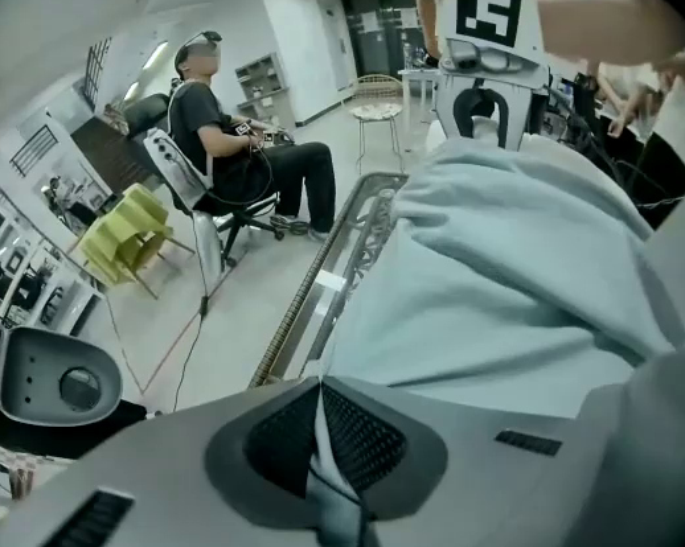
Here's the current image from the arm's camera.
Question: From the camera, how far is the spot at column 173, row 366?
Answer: About 35.3 inches from the camera.

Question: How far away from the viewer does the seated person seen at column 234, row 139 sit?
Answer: Maybe 27.1 inches.

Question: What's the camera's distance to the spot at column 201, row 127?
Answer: 23.0 inches or so.

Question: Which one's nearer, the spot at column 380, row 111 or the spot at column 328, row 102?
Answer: The spot at column 380, row 111 is closer to the camera.

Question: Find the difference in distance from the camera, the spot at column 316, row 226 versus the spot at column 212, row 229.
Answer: It's 12.5 inches deeper.

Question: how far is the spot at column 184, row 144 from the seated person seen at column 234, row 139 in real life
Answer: Estimated: 8.8 inches.

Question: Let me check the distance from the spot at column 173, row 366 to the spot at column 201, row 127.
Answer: They're about 51.1 inches apart.

